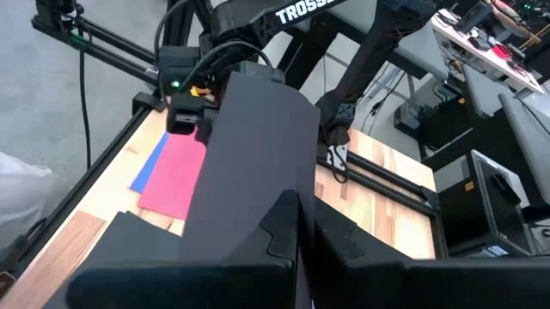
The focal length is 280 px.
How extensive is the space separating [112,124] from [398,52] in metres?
1.296

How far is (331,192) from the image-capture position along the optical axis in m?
0.637

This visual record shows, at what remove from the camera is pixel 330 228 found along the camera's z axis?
0.072 metres

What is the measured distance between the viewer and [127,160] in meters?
0.487

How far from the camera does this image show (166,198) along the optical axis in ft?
1.565

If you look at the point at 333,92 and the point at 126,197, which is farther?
the point at 333,92

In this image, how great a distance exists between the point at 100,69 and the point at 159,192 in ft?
4.534

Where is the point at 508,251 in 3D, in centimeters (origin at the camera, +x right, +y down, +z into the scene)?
(88.1, 36.2, 103.6)

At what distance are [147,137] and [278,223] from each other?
1.687ft

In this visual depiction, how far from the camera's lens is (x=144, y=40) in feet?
5.650

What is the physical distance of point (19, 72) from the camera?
4.337 feet

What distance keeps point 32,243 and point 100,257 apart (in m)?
0.085

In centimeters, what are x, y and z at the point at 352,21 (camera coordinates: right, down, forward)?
(21.6, -36.1, 75.4)

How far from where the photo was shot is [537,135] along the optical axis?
83.1cm

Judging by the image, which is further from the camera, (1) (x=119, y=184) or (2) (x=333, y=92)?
(2) (x=333, y=92)

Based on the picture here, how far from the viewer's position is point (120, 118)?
1.403m

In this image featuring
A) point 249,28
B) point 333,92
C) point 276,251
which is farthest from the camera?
point 333,92

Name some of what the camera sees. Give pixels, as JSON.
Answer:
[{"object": "dark robot arm link", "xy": [300, 13]}]
